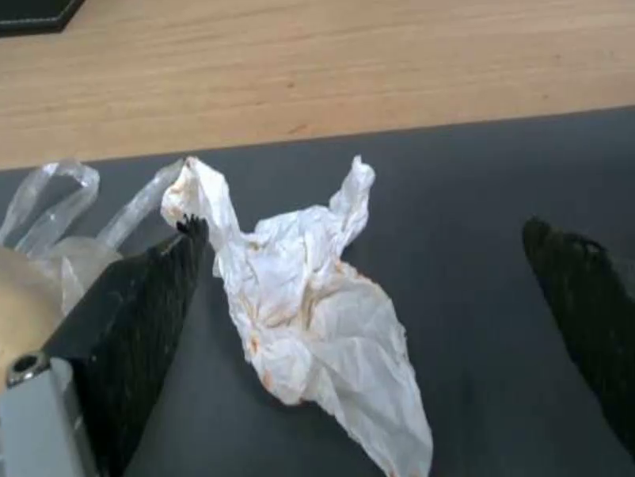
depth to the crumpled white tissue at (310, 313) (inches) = 5.2
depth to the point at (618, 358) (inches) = 3.2
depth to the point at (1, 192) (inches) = 8.1
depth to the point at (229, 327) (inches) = 5.8
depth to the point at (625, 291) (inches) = 3.2
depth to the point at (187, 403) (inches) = 5.3
